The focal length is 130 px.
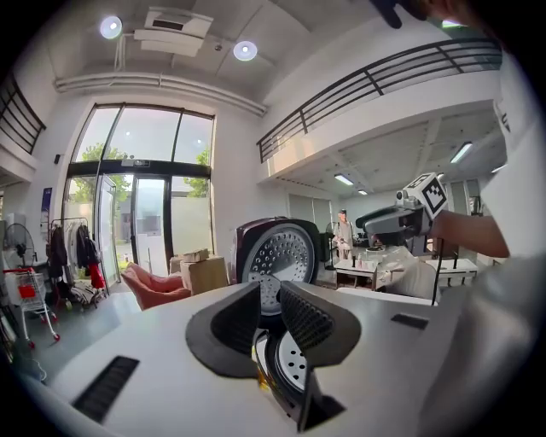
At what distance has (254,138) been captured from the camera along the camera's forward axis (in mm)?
3525

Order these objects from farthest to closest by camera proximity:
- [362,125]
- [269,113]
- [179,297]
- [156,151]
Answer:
[269,113]
[156,151]
[362,125]
[179,297]

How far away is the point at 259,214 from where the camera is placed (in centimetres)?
341.9

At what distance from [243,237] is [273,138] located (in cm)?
361.9

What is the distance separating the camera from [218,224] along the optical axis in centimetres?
272.8

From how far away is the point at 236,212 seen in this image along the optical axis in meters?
3.02

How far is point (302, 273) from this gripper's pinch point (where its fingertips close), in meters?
0.27

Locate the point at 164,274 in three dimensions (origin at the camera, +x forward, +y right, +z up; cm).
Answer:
(207.7, -214.2, -115.0)

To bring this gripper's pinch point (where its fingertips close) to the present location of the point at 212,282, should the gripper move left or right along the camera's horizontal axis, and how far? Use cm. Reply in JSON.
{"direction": "left", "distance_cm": 77.8}

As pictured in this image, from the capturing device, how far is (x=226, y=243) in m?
2.80

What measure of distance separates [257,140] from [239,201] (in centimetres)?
207.1

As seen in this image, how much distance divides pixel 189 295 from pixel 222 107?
443.3 centimetres

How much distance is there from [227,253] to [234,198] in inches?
50.72

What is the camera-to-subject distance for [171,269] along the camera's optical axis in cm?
187.8

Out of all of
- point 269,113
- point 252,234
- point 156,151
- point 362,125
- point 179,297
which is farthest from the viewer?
point 269,113

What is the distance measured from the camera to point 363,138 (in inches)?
60.67

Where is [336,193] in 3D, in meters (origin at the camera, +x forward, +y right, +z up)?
(6.110, 3.453, 1.279)

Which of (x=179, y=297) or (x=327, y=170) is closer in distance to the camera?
(x=179, y=297)

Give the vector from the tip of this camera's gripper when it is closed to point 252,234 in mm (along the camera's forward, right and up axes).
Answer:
(135, -41, 22)

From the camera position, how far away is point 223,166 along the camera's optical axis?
2.90 m

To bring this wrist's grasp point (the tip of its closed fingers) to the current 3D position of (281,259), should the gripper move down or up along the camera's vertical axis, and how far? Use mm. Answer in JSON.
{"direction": "down", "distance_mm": 46}

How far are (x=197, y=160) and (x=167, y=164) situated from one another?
0.71 metres

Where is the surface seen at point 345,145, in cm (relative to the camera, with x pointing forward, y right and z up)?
(177.3, 126.2, 119.8)

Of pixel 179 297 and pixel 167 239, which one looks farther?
pixel 167 239

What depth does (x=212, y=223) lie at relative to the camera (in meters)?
2.77

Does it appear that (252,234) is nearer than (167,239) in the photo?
Yes

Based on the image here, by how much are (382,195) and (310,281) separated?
6570 mm
